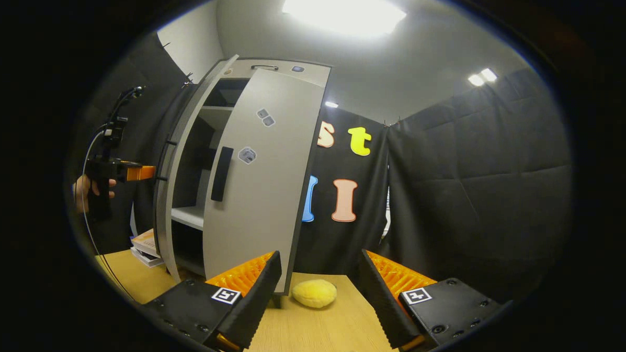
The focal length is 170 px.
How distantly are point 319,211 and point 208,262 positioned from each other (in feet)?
2.487

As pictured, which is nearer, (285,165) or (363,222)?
(285,165)

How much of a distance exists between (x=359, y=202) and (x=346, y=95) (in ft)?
3.560

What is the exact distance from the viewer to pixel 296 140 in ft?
1.556

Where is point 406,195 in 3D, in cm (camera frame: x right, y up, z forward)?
(58.8, -13.5, 93.5)

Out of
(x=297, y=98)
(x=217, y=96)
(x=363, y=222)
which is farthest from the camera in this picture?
(x=363, y=222)

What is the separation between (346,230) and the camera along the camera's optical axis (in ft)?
3.438

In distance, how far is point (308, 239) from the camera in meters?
0.989

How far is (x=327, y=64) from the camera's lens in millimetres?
573

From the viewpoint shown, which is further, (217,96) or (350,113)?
(350,113)

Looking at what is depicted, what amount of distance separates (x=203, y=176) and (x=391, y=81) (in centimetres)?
195.6

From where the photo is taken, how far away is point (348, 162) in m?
1.153

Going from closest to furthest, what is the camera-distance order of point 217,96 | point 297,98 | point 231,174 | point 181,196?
point 231,174 → point 297,98 → point 181,196 → point 217,96

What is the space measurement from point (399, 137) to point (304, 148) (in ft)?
3.109

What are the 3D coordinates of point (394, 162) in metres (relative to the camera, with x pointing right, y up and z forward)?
(0.592, 0.113, 1.112)

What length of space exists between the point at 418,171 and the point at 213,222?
1.047m

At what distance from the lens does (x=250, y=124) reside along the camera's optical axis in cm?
45.1

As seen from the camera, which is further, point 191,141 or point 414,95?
point 414,95

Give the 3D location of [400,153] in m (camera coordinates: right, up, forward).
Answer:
(0.613, 0.185, 1.056)

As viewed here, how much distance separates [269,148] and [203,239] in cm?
36.2

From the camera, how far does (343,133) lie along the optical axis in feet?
3.951

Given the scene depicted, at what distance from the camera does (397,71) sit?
1.294 metres

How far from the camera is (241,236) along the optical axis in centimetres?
40.7
